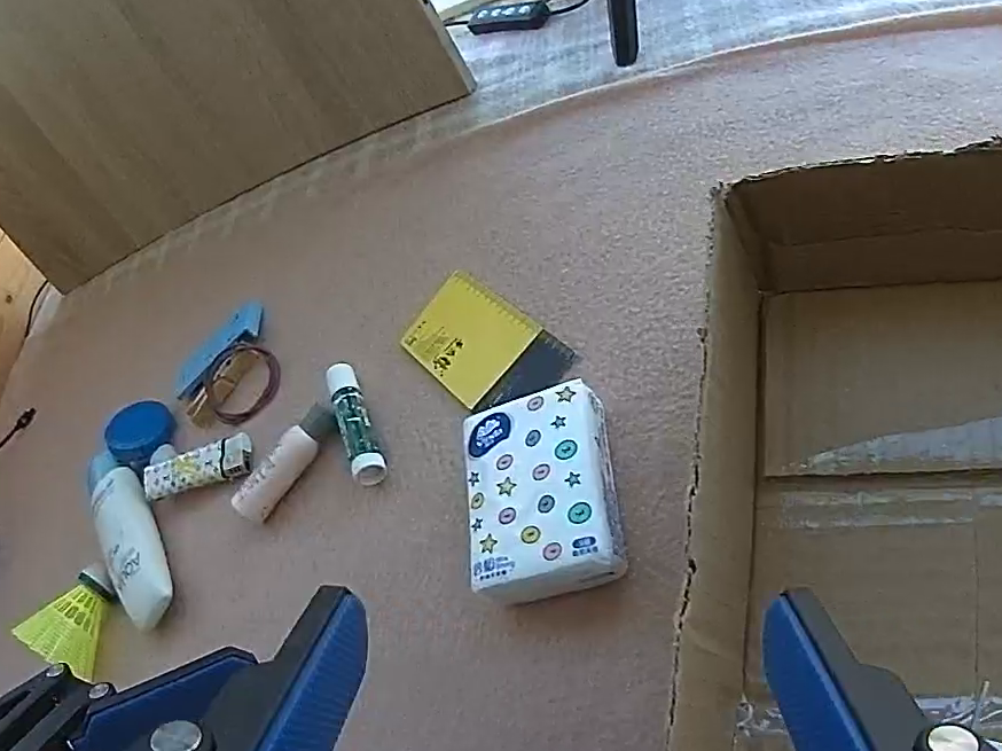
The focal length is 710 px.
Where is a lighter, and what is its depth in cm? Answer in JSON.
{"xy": [198, 470], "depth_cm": 36.7}
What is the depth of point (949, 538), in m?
0.205
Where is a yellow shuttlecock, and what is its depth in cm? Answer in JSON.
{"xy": [69, 619], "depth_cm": 33.7}
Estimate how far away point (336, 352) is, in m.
0.378
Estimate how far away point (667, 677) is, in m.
0.230
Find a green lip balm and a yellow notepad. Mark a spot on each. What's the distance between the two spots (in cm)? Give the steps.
Green lip balm: at (355, 424), depth ≈ 32.6 cm
Yellow notepad: at (474, 336), depth ≈ 33.7 cm
Difference in the image plane ≈ 7.0 cm
Depth difference = 33.7 - 32.6 = 1.1 cm
Distance = √(difference in the image plane² + depth difference²) = √(7.0² + 1.1²) = 7.1 cm
